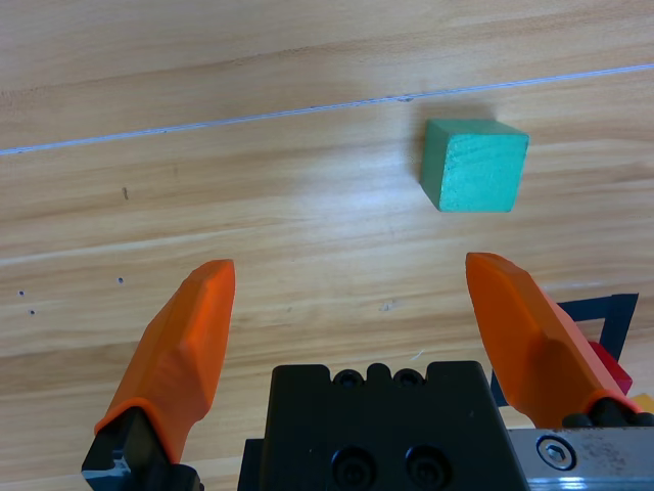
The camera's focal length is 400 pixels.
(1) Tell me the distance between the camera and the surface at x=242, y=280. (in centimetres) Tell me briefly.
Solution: Depth: 27.2 cm.
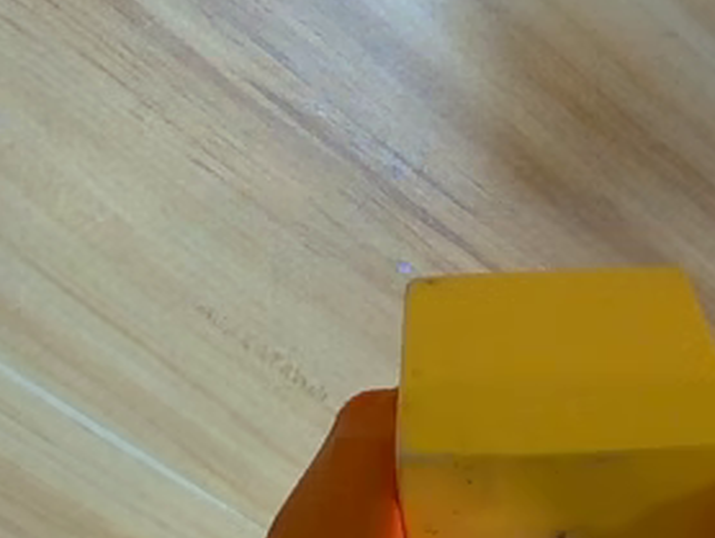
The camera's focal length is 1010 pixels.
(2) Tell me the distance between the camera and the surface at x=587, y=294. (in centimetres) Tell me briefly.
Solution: Depth: 13.7 cm.
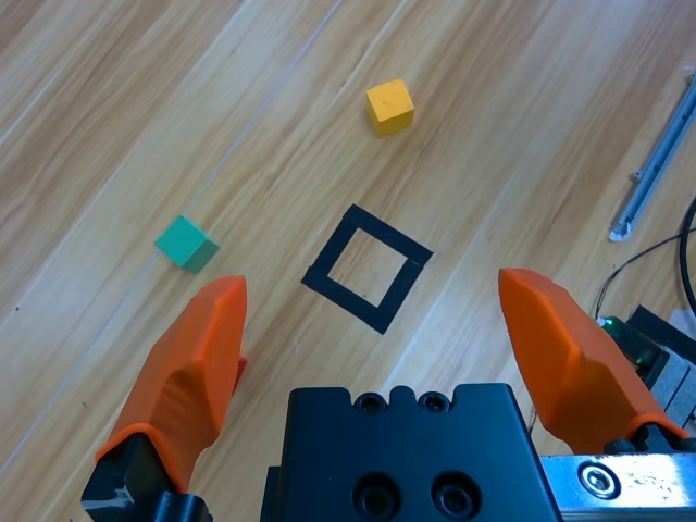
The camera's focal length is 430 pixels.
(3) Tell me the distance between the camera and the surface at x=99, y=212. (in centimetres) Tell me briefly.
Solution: Depth: 48.4 cm.
